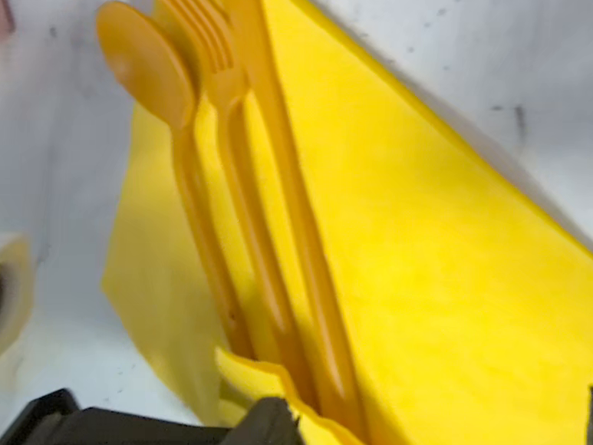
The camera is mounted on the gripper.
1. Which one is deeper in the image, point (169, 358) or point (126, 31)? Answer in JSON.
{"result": "point (169, 358)"}
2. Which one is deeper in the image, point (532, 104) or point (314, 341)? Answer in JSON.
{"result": "point (314, 341)"}
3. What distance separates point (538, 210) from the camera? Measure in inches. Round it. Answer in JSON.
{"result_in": 4}
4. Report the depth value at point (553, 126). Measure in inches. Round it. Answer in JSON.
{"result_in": 4}
